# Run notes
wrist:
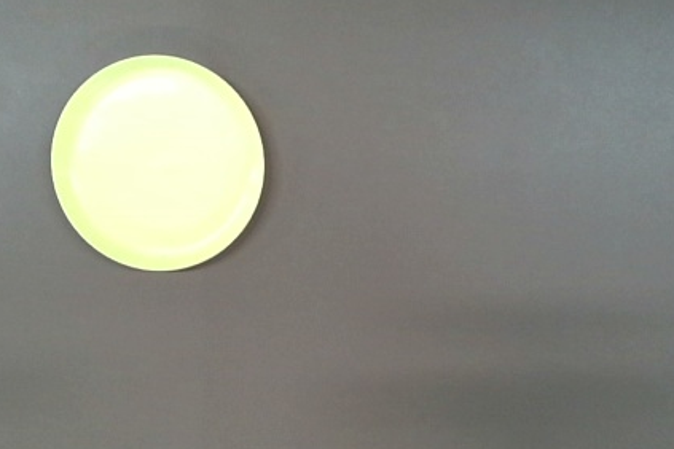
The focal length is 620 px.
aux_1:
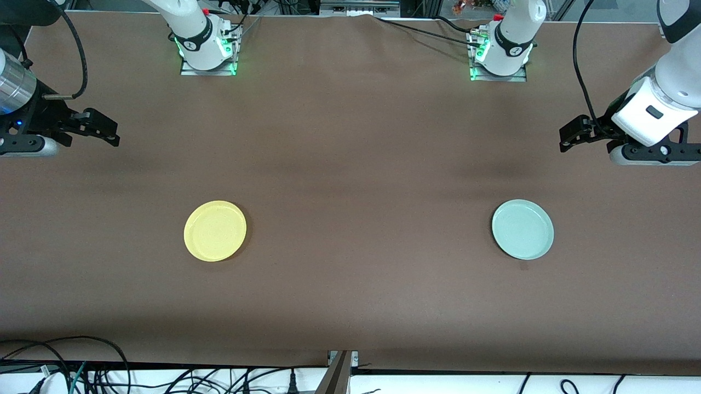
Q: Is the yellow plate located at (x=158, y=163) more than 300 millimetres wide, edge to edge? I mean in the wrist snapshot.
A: No
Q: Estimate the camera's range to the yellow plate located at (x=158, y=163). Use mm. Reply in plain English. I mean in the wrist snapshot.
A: Roughly 545 millimetres from the viewpoint.
